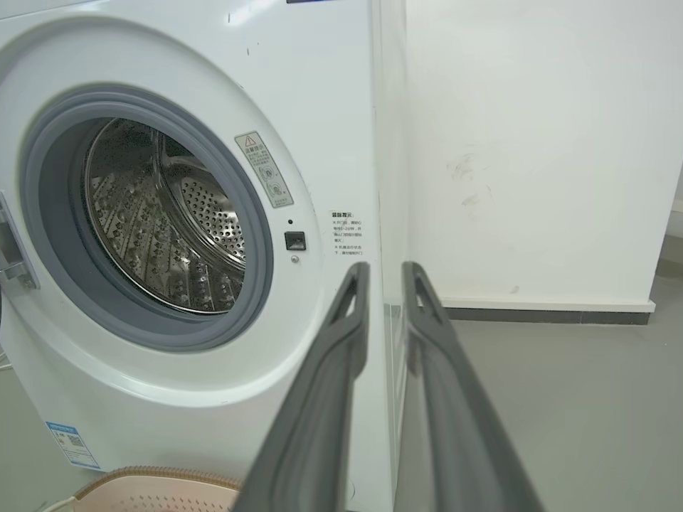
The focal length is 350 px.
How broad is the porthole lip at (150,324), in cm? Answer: 34.2cm or so.
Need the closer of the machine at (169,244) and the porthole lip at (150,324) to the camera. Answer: The porthole lip is closest.
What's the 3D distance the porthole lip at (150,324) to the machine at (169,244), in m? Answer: Looks like 0.357m.
